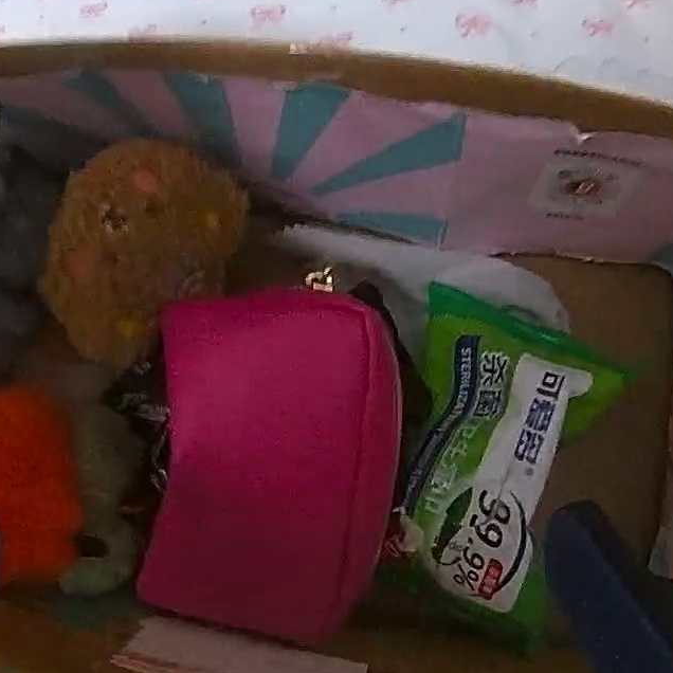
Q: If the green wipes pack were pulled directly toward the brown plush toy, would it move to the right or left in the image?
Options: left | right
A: left
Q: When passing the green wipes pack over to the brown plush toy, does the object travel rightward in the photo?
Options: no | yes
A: no
